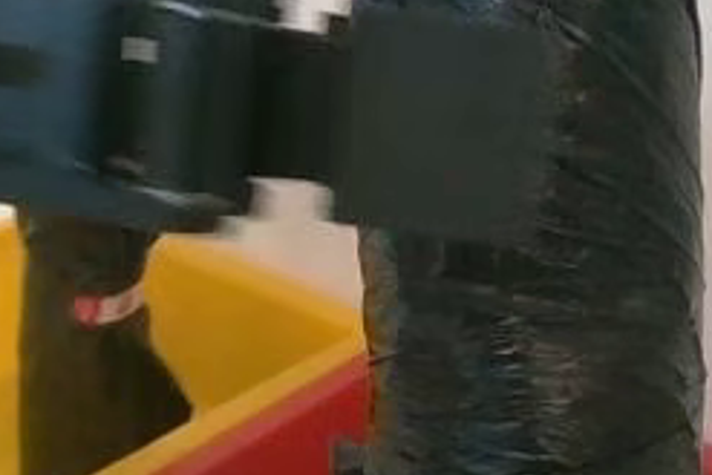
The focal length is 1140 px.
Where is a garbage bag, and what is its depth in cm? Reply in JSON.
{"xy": [96, 392], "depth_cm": 39.3}
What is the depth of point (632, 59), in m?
0.129
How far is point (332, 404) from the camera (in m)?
0.395
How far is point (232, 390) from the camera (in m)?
0.476
